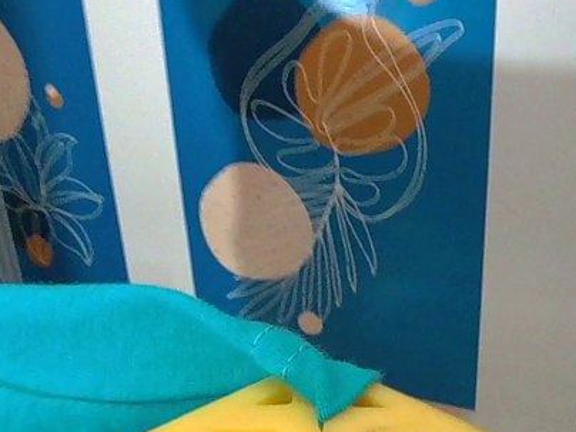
Depth order question: does point x=561, y=388 come after point x=573, y=121 going away from the camera? Answer yes or no. -> Yes.
how far past point x=355, y=263 is point x=176, y=273, depth-wise -> 5.5 inches.
Find the depth of point x=573, y=327. -> 24.5 inches.
In this picture, how far from the camera is point x=280, y=120? -> 27.3 inches.
Along the viewing direction, how far away is point x=254, y=121? -> 28.0 inches.
